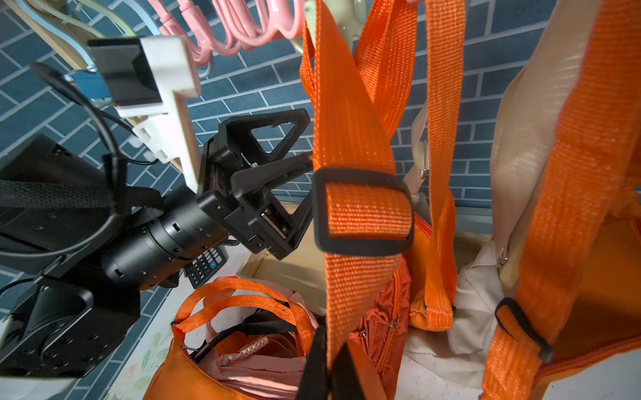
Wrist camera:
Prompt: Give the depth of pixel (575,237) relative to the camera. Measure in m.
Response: about 0.099 m

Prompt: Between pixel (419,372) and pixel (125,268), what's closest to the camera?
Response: pixel (125,268)

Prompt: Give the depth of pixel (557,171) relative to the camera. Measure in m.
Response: about 0.098 m

